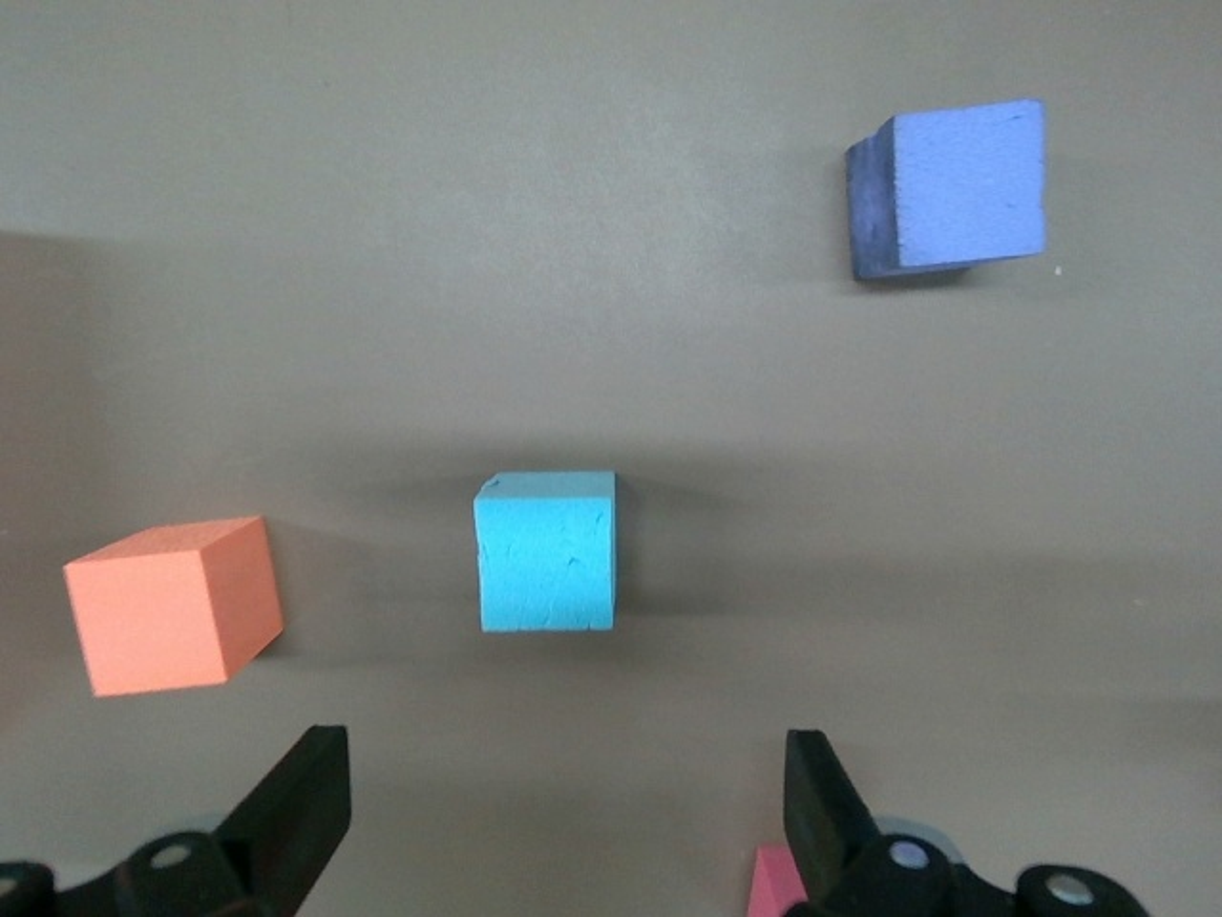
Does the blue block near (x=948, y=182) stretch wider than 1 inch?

yes

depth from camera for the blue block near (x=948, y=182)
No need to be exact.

12 inches

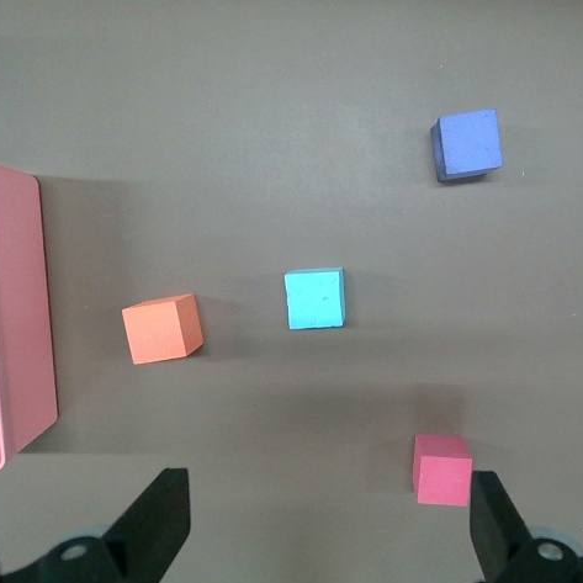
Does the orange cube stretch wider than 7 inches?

no

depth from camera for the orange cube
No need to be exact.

20 inches

